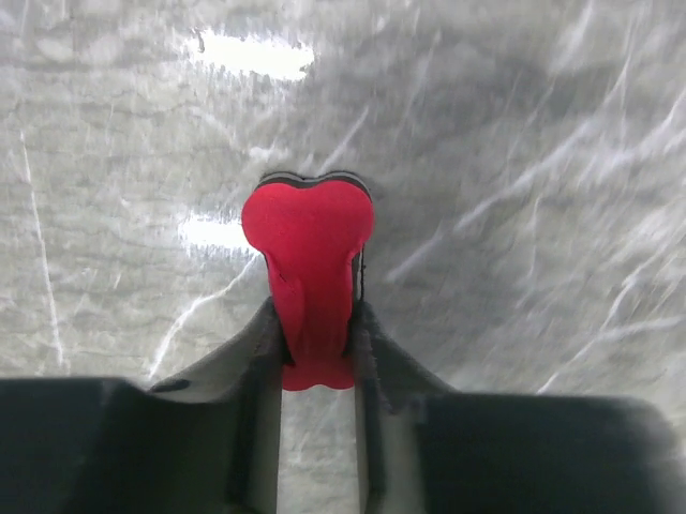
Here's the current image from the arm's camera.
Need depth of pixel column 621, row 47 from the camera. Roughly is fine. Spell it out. One hundred twenty-one millimetres
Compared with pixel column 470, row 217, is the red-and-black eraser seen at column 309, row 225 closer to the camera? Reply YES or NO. YES
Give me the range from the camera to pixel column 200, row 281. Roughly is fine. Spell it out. One hundred fifty millimetres
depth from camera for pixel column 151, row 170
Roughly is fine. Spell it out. One hundred thirty-six millimetres
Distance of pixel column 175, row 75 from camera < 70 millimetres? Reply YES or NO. NO
